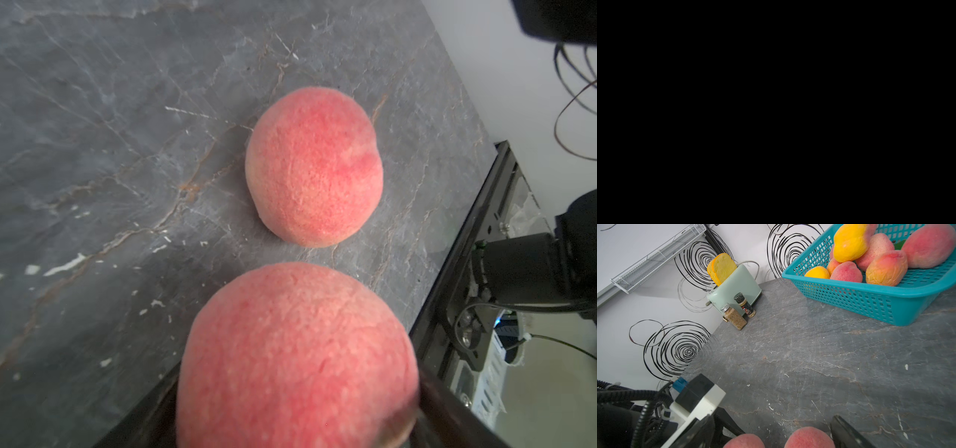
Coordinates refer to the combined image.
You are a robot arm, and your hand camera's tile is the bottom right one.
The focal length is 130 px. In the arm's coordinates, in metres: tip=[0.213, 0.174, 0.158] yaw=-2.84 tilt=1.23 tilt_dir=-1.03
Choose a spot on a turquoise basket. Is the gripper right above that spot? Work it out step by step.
Turquoise basket: pixel (849, 301)
Where the gripper would land: (829, 428)
Offset right in the picture: about 0.104 m
Offset up in the picture: about 0.199 m
Picture right, in the arm's axes = (cos(yaw), sin(yaw)) = (cos(-2.84), sin(-2.84)) = (-0.955, -0.297)
Picture up, in the arm's axes = (-sin(yaw), cos(yaw)) = (0.297, -0.955)
Move = offset right * picture right + offset up * picture up = 0.104 * (-0.955, -0.297) + 0.199 * (0.297, -0.955) = (-0.040, -0.221) m
Target = tip + move = (0.213, 0.174) + (-0.040, -0.221) = (0.173, -0.047) m
Distance to move = sqrt((-0.040)^2 + (-0.221)^2) = 0.225 m
Lined up (within 0.02 m)? 0.225 >= 0.02, so no
